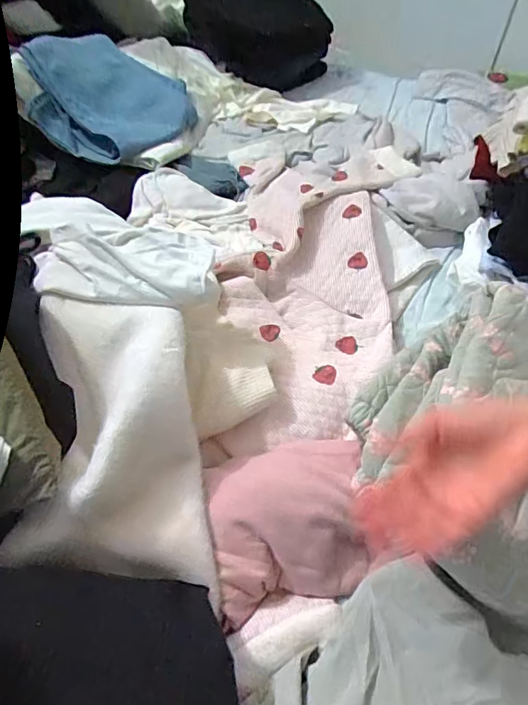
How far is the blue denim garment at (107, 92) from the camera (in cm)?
90.0
